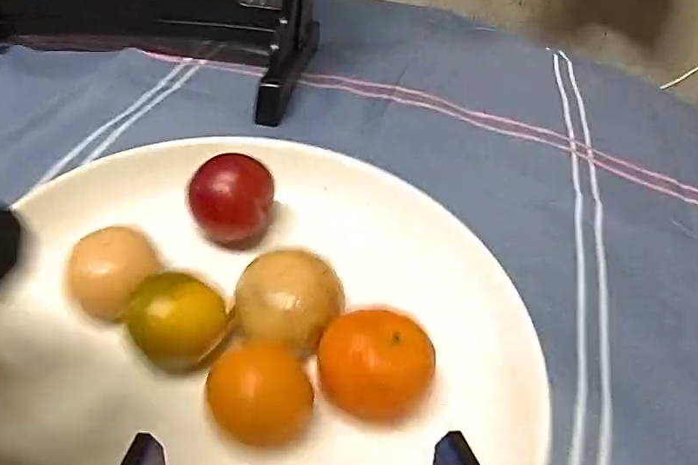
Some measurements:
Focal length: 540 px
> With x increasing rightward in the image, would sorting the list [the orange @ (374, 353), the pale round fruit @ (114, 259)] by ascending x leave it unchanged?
no
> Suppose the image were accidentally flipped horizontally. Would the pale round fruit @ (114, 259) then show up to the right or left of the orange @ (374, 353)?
right
